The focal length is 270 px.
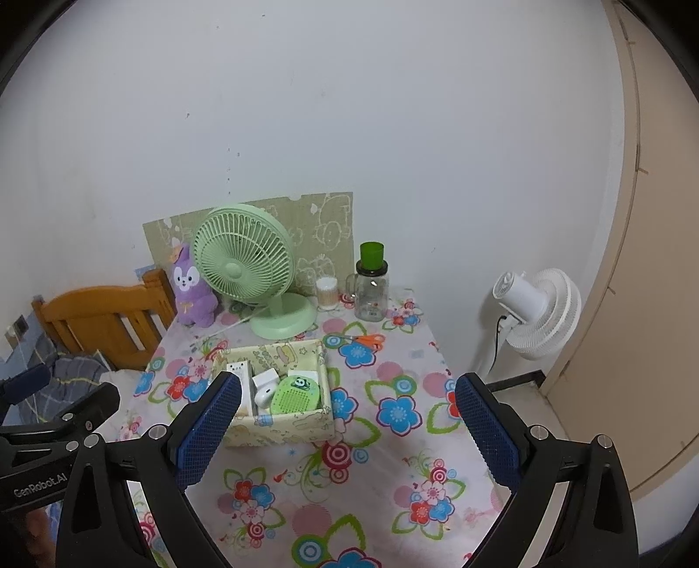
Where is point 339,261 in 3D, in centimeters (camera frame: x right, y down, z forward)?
(-2.2, -10.2, 73.0)

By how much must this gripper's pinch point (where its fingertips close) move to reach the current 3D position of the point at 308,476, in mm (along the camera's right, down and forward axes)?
(-63, 241, 225)

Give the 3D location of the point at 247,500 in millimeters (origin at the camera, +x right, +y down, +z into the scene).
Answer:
(-155, 311, 310)

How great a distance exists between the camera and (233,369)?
45.2 centimetres

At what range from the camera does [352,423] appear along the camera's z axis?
0.43 meters

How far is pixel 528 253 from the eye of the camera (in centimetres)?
76.5

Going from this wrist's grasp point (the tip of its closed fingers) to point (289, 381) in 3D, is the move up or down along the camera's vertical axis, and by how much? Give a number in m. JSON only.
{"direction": "down", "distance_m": 0.105}

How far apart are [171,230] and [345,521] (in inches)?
30.52

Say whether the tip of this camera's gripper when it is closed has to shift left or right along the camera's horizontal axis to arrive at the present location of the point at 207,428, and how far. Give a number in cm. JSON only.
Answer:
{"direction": "left", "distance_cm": 5.1}

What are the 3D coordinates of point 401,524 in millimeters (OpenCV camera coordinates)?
(77, 321, 279)

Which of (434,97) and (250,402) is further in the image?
(434,97)

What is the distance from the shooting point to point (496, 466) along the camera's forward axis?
0.224 ft

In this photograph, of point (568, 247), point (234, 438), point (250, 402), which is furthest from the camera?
point (568, 247)

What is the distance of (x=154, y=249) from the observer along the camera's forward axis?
63.5 cm

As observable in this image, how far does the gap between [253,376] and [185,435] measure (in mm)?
445

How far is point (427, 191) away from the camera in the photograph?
0.64 metres

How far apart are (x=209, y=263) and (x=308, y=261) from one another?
0.30 m

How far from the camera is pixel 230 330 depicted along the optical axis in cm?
65.1

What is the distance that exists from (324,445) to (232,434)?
152 mm

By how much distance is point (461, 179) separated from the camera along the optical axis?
2.039 feet

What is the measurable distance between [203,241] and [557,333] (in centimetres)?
85.6

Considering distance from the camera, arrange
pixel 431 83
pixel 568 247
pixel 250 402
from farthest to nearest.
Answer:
1. pixel 568 247
2. pixel 431 83
3. pixel 250 402

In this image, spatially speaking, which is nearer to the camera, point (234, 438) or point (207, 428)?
point (207, 428)

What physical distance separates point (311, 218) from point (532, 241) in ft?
2.37

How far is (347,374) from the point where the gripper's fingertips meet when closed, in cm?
41.5

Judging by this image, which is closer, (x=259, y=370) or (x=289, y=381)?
(x=289, y=381)

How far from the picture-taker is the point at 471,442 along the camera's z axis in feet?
1.24
